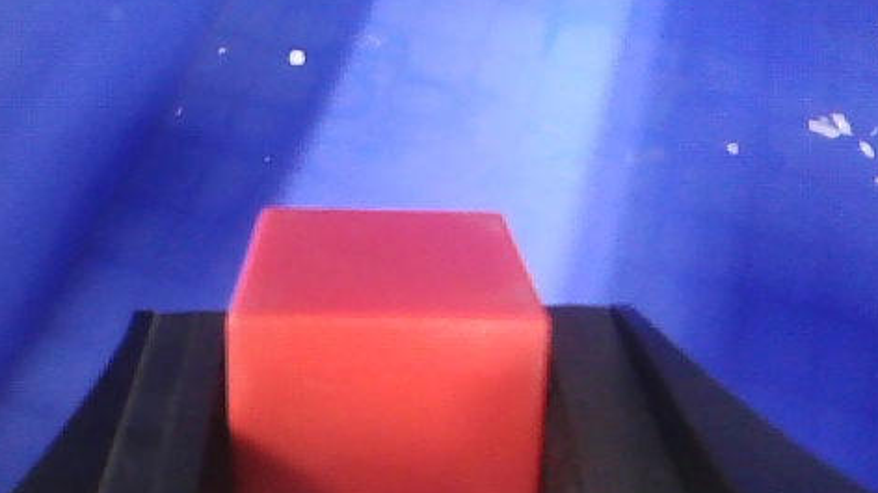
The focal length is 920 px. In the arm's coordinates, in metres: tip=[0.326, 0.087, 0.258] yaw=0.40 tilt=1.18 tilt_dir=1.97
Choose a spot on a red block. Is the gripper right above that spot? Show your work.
Red block: pixel (391, 332)
Where the gripper would land: (385, 354)
Gap right in the image ≈ -0.001 m
Gap up in the image ≈ -0.012 m (measured in the arm's xy plane; from this camera angle, the point appears above the landing spot)
Image right, in the arm's axes = (cos(yaw), sin(yaw)) = (cos(0.40), sin(0.40)) = (0.921, 0.389)
Image up, in the arm's axes = (-sin(yaw), cos(yaw)) = (-0.389, 0.921)
Move = gap right × image right + gap up × image up = -0.001 × (0.921, 0.389) + (-0.012) × (-0.389, 0.921) = (0.004, -0.011) m
Target = tip + move = (0.326, 0.087) + (0.004, -0.011) = (0.330, 0.076) m
Length of the move = √(0.004² + (-0.011)²) = 0.012 m
Lined up (within 0.02 m)? 0.012 < 0.02, so yes
